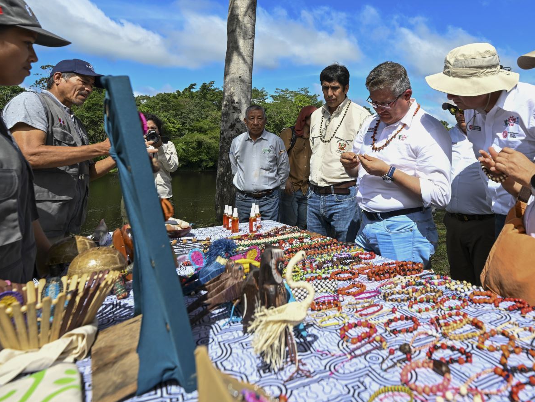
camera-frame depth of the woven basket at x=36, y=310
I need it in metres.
0.77 meters

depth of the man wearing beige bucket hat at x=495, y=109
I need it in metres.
1.55 meters

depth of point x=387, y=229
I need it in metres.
1.51 meters

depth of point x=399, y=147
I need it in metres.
1.55 meters

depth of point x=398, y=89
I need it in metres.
1.56 meters

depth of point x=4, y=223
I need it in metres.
0.92 meters

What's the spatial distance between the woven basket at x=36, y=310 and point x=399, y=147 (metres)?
1.11 meters

